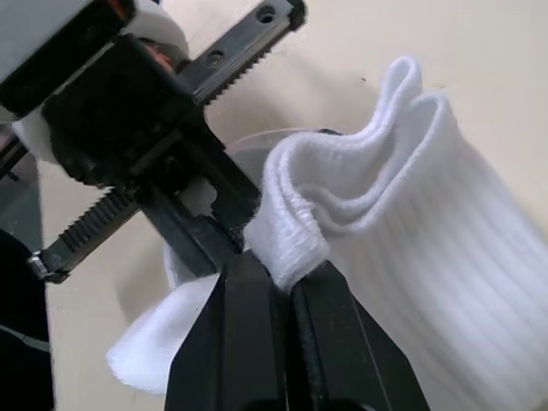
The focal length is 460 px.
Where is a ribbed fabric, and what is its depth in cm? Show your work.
Pixel: (496, 324)
Opposite edges: (316, 133), (532, 410)
Span in pixels = sqrt((532 - 316)^2 + (410 - 133)^2) = 351 px
True span: about 7.9 cm
Depth = focal length * true span / span in pixels = 460 * 7.9 / 351 = 10.4 cm
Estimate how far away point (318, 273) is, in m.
0.076
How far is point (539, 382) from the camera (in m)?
0.100
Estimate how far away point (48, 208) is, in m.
0.249
